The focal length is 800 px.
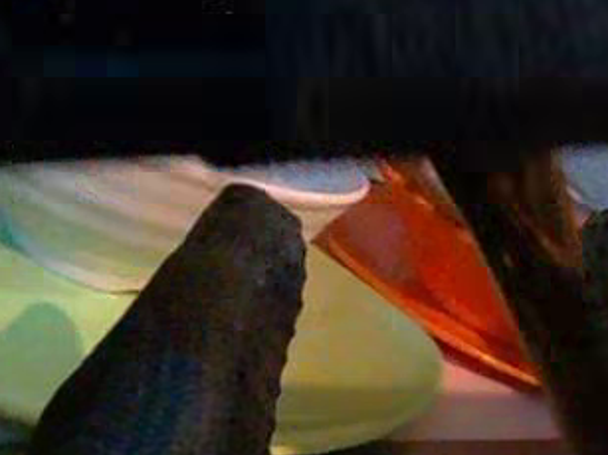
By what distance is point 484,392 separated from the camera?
36.4 cm

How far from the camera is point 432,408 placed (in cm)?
32.7

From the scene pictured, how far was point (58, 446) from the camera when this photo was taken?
0.06 m

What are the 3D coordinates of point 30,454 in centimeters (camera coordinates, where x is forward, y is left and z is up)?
(6.7, 2.1, -1.8)

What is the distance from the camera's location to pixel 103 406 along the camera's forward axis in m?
0.07

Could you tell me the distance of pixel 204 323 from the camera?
0.07 meters

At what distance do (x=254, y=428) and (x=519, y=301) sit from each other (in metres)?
0.04

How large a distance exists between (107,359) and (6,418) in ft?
0.53

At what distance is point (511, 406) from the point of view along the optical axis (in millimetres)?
363

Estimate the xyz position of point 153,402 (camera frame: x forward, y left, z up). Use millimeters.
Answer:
(65, 12, -14)

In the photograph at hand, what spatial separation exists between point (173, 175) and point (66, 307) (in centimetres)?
6.8

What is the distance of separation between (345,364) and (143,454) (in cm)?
24.5

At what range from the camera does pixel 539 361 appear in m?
0.09

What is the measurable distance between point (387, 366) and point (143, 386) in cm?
25.3

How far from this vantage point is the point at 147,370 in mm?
67

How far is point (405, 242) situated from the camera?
0.41 m

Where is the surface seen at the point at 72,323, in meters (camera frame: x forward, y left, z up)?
(0.260, 0.072, -0.029)
